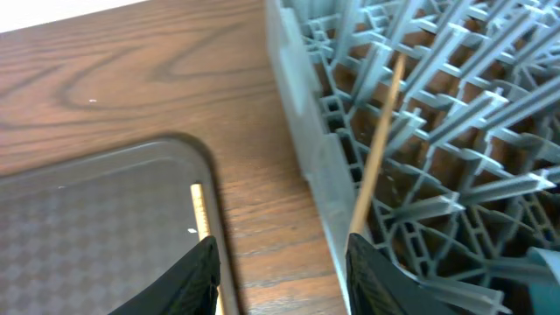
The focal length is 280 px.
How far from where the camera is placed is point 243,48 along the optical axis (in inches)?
11.83

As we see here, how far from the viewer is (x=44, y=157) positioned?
27.4cm

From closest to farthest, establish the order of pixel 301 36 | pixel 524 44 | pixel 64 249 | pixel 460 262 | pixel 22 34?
pixel 301 36 < pixel 460 262 < pixel 64 249 < pixel 524 44 < pixel 22 34

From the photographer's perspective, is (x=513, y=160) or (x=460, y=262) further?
(x=513, y=160)

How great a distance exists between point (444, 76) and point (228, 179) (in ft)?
0.76

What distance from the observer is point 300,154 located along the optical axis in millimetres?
256

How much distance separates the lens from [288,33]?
0.614ft

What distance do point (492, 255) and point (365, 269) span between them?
0.711 ft

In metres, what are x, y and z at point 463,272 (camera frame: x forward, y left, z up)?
(0.218, -0.144, -0.090)

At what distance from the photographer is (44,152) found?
0.28 metres

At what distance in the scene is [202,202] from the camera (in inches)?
9.70

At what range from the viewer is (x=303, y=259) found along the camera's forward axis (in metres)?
0.24

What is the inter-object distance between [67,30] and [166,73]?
0.449ft

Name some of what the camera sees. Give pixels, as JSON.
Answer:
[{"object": "rack", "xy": [305, 114]}]

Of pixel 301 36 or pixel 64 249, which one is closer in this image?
pixel 301 36

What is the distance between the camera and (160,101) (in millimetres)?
286

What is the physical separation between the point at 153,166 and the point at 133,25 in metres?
0.17

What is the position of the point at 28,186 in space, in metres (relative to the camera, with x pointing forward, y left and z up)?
(0.260, 0.230, -0.028)
